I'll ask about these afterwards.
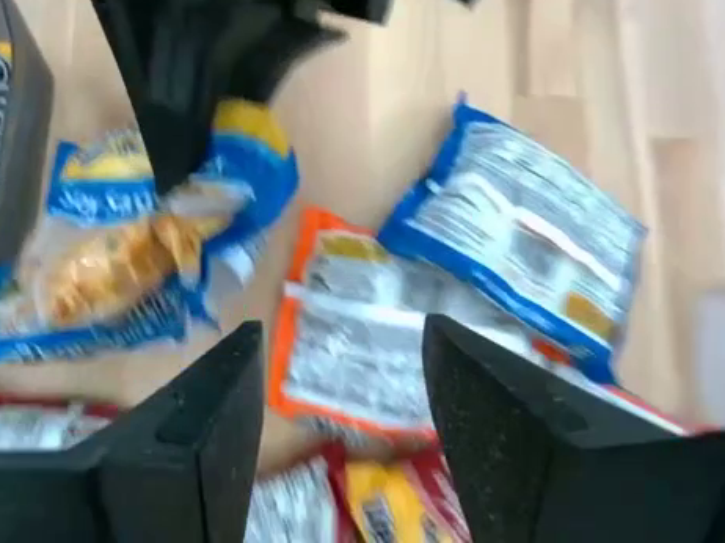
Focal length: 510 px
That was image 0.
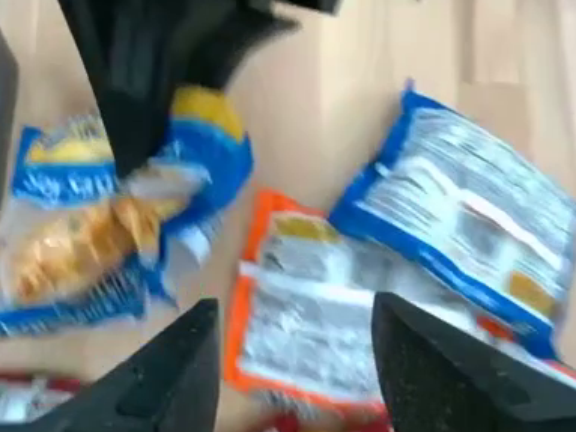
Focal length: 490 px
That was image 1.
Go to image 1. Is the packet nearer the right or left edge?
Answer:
right
